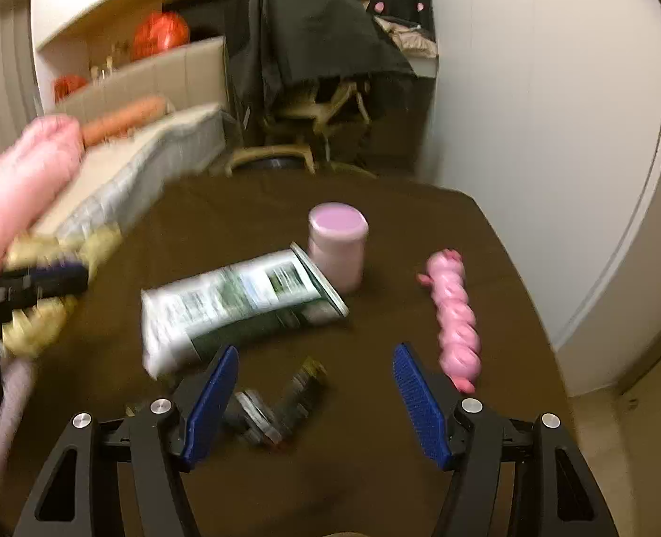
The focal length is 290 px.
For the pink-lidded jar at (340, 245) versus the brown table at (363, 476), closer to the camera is the brown table.
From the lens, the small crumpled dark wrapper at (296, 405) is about 0.182 metres away.
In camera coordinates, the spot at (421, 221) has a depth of 0.386 metres.
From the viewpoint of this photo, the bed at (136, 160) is 0.588 metres away.
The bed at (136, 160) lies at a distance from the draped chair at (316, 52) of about 0.640 metres.
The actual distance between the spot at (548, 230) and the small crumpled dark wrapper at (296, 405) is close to 0.570 metres.
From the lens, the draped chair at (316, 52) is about 0.757 metres away.
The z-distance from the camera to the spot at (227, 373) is 0.098 metres.
